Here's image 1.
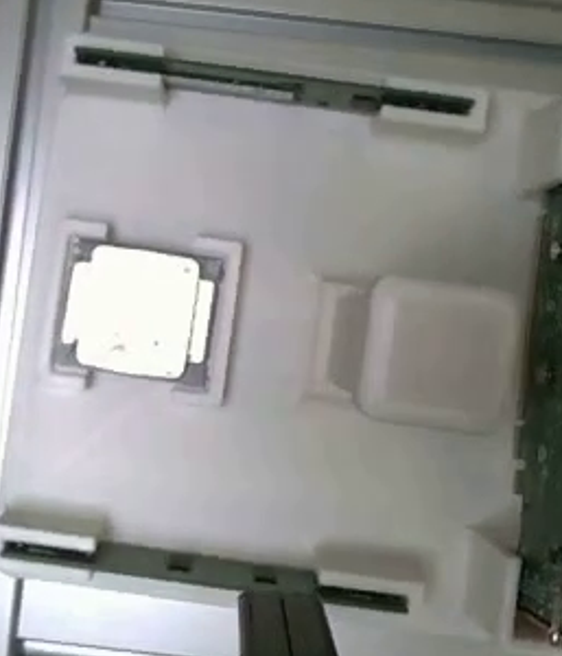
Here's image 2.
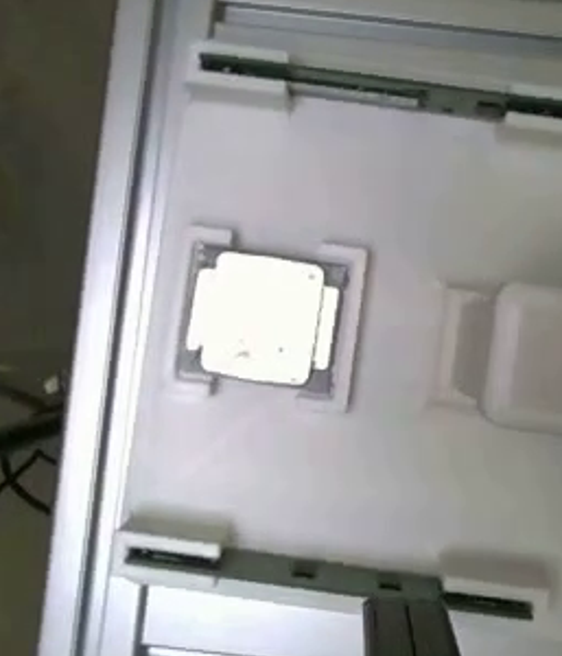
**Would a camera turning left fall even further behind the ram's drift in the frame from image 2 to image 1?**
no

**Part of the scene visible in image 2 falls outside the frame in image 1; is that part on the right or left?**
left

